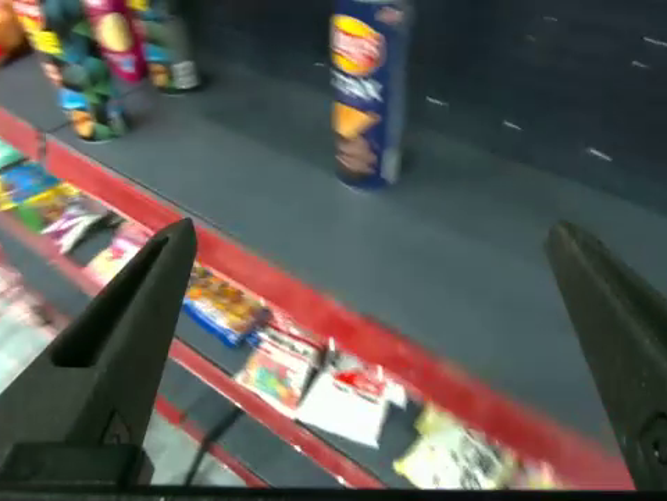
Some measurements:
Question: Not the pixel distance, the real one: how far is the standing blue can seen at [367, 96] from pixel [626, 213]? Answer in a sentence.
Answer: That's roughly 30.1 centimetres.

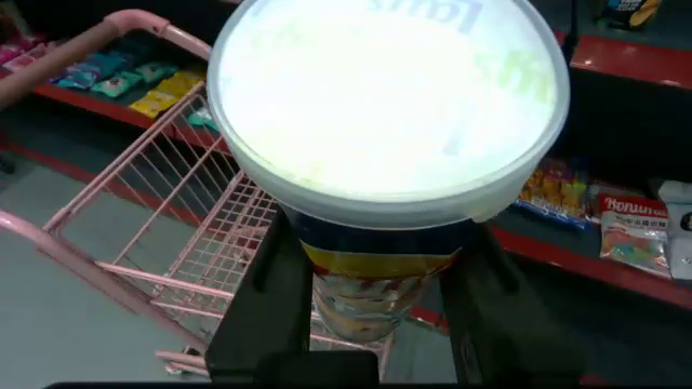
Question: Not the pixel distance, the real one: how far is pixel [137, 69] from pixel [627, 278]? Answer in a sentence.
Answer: That's roughly 142.0 centimetres.

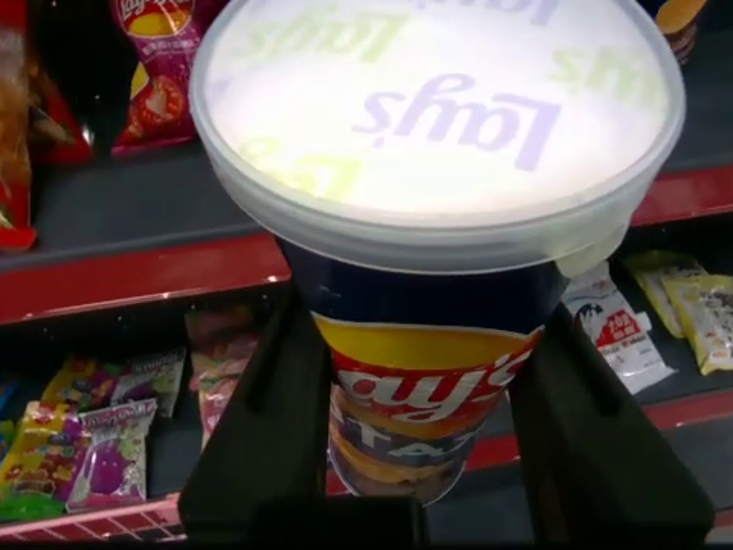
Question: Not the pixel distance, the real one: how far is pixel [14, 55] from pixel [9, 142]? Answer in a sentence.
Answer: That's roughly 9.1 centimetres.

